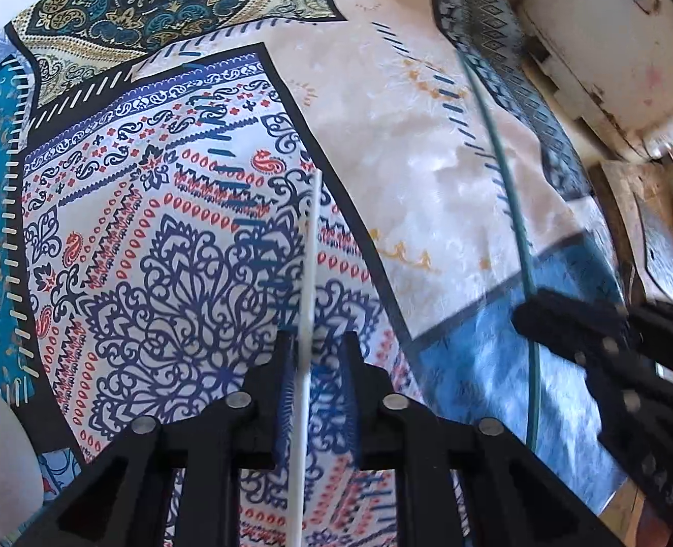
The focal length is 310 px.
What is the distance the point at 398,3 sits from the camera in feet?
0.62

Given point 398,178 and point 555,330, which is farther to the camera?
point 398,178

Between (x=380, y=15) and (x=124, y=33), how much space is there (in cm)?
19.9

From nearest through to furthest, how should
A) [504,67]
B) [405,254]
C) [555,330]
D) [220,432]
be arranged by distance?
[220,432]
[555,330]
[405,254]
[504,67]

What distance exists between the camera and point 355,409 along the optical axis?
79mm

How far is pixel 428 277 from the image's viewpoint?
146 millimetres

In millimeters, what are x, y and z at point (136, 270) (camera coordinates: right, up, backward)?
(-88, 1, -117)

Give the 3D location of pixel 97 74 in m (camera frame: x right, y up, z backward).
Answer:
(-0.155, 0.130, -0.127)

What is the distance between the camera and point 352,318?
5.23 inches

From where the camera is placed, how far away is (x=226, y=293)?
12.5cm

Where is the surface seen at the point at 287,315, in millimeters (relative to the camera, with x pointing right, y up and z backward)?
(-20, -18, -129)

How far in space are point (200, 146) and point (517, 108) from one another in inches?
9.45

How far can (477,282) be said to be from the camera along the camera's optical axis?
15.3 cm

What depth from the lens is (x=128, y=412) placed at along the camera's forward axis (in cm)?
10.4

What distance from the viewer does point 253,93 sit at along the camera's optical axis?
0.477 feet

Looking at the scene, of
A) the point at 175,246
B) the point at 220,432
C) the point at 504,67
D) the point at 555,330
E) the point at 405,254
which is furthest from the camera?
the point at 504,67

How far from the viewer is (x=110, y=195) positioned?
119mm

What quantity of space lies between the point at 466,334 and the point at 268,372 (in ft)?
0.33

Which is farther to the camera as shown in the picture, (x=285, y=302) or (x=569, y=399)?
(x=569, y=399)

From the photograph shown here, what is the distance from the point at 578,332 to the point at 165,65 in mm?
244

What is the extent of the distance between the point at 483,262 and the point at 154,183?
0.564ft

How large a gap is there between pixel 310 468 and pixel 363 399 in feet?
0.21
